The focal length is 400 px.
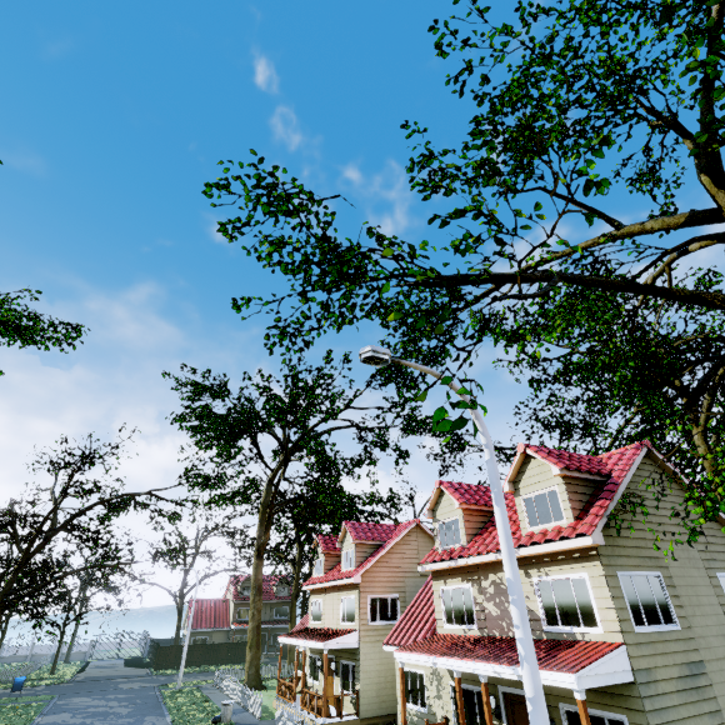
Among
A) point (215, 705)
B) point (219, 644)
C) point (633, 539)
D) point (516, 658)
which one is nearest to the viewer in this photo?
point (516, 658)

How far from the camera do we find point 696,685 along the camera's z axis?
10166mm

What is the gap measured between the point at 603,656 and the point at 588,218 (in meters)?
10.2

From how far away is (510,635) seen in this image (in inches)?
506

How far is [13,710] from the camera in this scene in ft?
88.8

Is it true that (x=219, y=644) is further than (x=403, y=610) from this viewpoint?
Yes

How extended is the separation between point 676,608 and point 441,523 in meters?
8.12

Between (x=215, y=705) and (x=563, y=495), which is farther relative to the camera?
(x=215, y=705)

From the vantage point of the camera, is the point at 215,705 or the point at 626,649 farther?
the point at 215,705

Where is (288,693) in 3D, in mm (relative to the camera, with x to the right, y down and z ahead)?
(-4228, 18967, 23469)

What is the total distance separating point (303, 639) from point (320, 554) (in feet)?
19.6

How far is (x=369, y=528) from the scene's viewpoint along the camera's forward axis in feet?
83.4

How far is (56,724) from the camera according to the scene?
925 inches

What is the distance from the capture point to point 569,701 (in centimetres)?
1075

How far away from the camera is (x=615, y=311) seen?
992cm

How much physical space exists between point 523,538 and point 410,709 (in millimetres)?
11005

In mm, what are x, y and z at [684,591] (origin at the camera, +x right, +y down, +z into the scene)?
(9518, 6750, 11644)

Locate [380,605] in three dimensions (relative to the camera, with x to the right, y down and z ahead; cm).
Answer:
(105, 1347, 2245)

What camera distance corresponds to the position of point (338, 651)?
2295 centimetres

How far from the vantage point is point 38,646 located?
75.2 m

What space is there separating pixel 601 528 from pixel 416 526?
16.1 m

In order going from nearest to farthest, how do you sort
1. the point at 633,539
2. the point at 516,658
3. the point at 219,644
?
the point at 516,658 → the point at 633,539 → the point at 219,644

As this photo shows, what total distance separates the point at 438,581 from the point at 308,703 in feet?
36.4
